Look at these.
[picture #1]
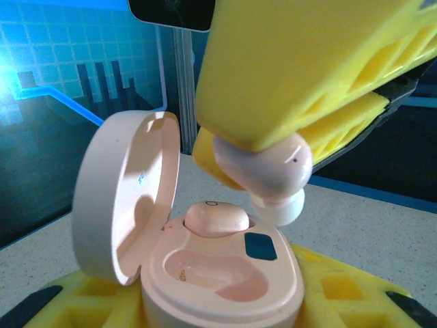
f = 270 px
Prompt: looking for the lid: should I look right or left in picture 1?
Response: Left.

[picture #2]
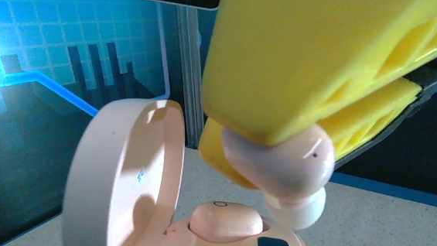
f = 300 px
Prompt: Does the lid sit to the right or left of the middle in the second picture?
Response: Left.

